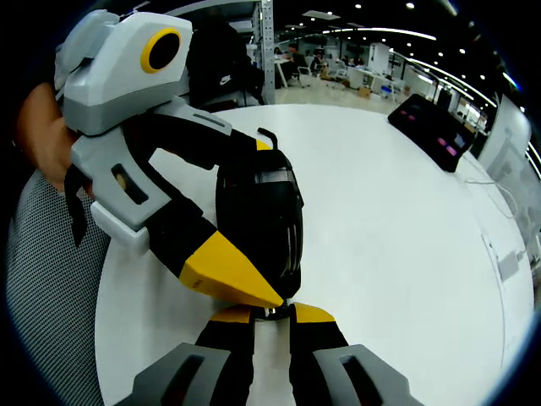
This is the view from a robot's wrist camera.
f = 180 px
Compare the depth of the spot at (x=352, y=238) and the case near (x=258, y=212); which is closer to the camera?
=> the case near (x=258, y=212)
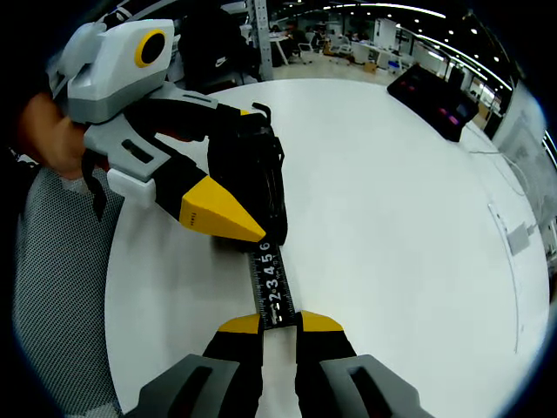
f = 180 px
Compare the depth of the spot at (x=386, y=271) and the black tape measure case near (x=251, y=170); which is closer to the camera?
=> the black tape measure case near (x=251, y=170)
